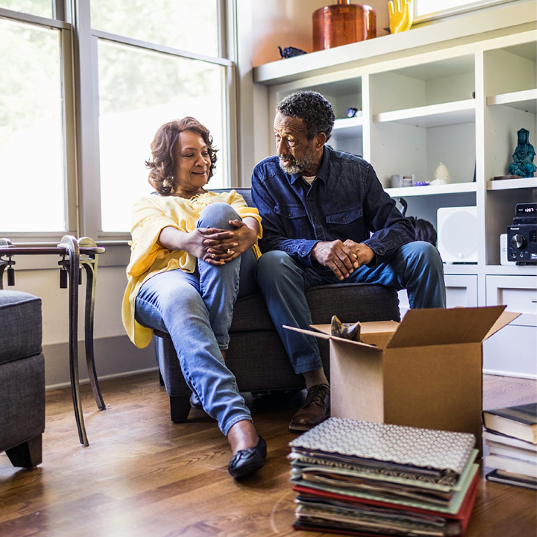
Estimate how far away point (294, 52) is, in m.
3.576
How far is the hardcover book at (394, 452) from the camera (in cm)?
119.9
